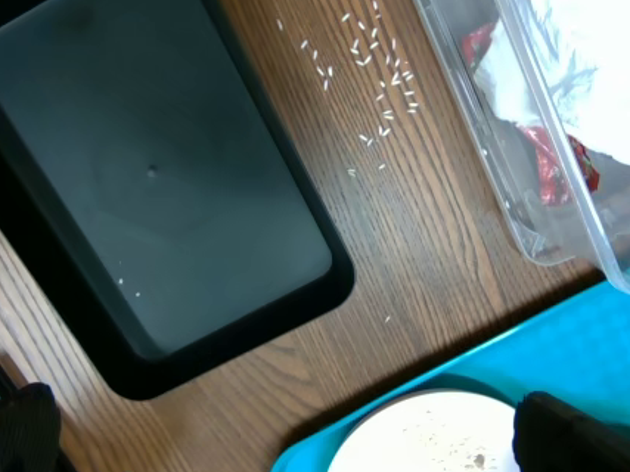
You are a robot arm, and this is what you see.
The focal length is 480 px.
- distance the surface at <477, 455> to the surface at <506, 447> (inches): 1.0
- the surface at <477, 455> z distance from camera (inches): 15.4
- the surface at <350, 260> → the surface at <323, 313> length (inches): 1.7
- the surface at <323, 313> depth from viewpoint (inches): 13.5
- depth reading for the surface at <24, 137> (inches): 12.3
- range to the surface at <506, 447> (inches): 15.5
